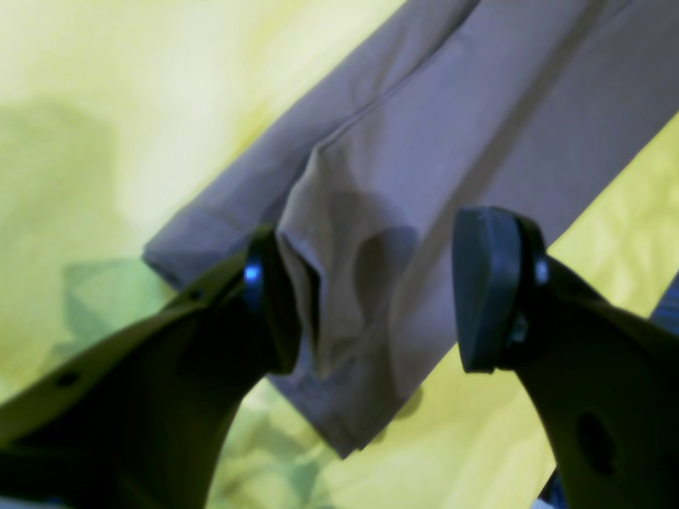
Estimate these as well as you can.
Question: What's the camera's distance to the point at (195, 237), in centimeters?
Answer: 15.0 cm

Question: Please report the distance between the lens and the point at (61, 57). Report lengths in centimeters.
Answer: 13.6 cm

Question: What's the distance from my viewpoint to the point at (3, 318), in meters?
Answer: 0.137 m

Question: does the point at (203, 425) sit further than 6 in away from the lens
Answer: no

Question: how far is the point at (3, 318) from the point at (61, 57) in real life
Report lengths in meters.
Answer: 0.086 m

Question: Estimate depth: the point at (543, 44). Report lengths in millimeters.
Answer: 192 mm

